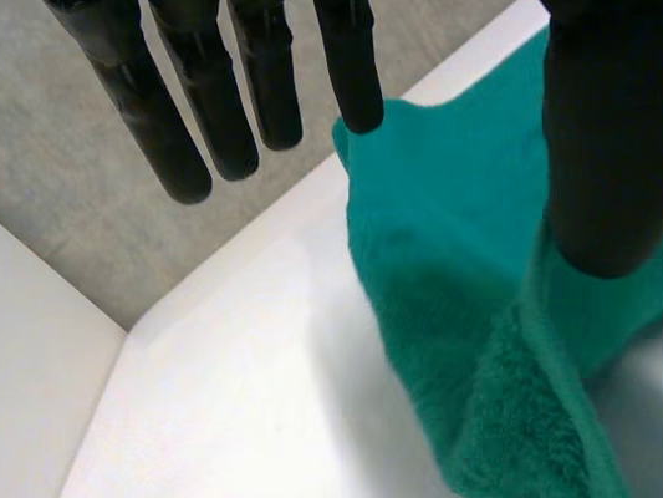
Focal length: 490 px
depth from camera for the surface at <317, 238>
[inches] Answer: About 16.8 inches.
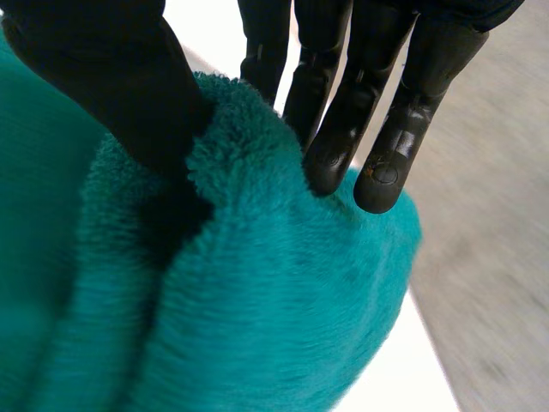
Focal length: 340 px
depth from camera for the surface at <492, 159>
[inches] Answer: About 22.2 inches.
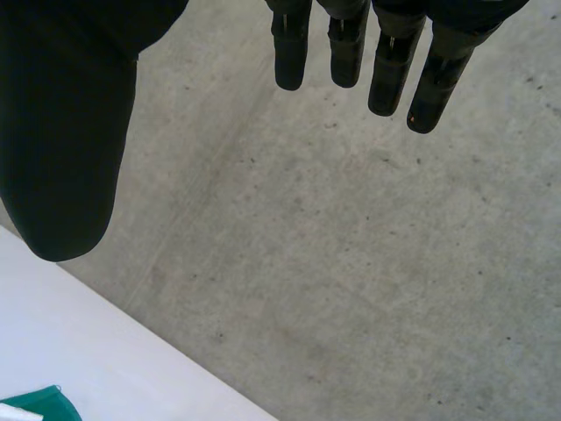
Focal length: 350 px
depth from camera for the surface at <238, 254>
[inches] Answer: About 28.5 inches.
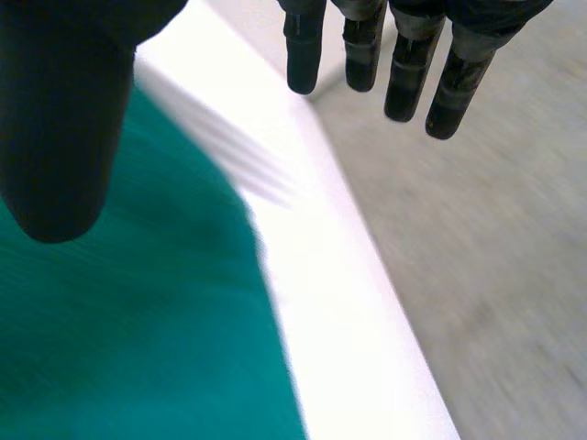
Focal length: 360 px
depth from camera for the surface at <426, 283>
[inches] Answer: About 23.4 inches.
